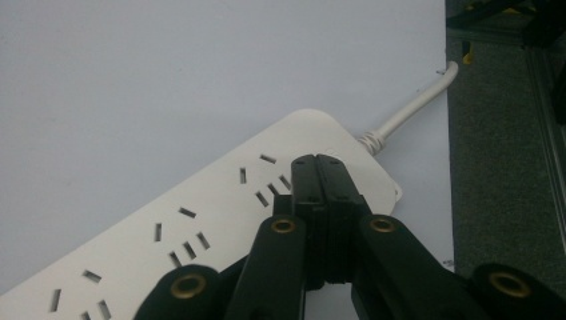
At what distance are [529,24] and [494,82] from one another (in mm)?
336

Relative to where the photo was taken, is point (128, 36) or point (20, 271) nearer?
point (20, 271)

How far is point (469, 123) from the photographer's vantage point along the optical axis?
3.337 ft

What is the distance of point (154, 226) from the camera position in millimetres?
125

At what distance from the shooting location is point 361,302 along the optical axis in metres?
0.071

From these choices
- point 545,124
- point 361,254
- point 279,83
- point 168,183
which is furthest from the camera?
point 545,124

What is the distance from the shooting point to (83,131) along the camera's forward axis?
0.592 ft

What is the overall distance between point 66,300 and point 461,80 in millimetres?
1299

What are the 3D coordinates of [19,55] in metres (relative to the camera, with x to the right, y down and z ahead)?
(-0.188, -0.075, 0.207)

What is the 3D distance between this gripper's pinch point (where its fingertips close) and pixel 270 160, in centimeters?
3.2

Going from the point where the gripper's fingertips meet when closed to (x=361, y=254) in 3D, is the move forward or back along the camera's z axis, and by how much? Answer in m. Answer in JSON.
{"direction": "back", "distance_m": 0.044}

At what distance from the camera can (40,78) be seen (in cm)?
19.8

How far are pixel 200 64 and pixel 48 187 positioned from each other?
0.119 meters

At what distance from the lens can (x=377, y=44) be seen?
0.215m

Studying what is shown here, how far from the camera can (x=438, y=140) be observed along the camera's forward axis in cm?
18.0

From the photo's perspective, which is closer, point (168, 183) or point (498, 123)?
point (168, 183)

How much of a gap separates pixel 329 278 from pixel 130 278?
0.084 metres

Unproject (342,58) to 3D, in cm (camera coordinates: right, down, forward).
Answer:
(4.3, -7.3, 20.9)

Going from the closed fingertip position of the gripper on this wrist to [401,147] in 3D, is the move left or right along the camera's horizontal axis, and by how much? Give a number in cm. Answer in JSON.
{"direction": "right", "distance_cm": 6.4}

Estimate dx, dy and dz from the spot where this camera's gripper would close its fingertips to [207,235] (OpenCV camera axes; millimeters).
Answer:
(-41, 26, 11)

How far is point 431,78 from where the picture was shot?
0.202m

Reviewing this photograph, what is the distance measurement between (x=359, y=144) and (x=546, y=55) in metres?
1.491

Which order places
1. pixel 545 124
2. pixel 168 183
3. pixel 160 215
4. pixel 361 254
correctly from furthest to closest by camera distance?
pixel 545 124, pixel 168 183, pixel 160 215, pixel 361 254

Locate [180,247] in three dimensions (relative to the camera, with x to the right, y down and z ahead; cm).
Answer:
(-4.3, 3.7, 12.1)

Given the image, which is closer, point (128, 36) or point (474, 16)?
point (128, 36)

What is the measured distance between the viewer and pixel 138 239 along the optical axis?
0.123 meters

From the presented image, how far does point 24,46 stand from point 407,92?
276 millimetres
